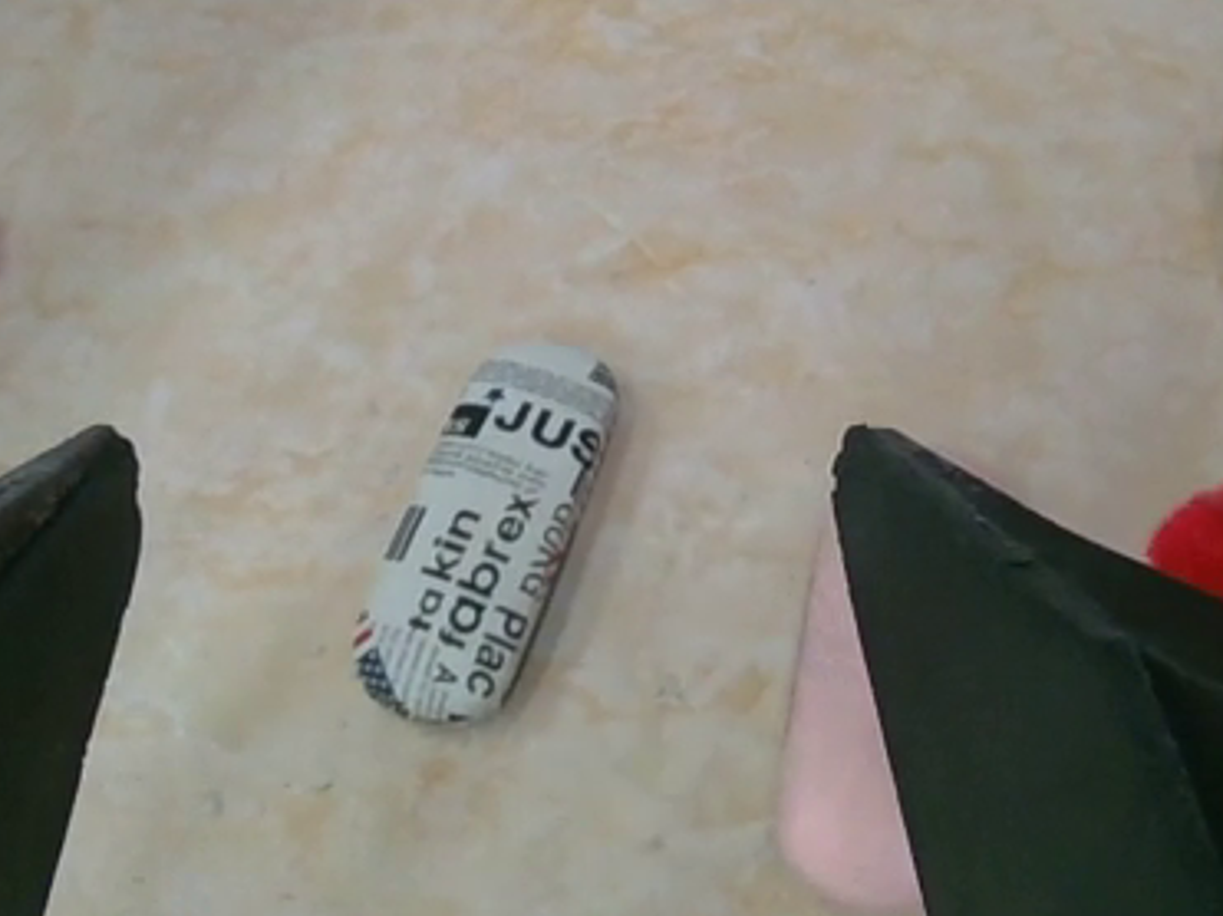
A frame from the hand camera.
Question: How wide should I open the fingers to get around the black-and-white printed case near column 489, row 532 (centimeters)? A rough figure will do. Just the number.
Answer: 6

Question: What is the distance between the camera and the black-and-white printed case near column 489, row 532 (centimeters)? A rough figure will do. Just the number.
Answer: 47

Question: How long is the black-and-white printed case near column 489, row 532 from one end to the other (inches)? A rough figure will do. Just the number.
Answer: 6

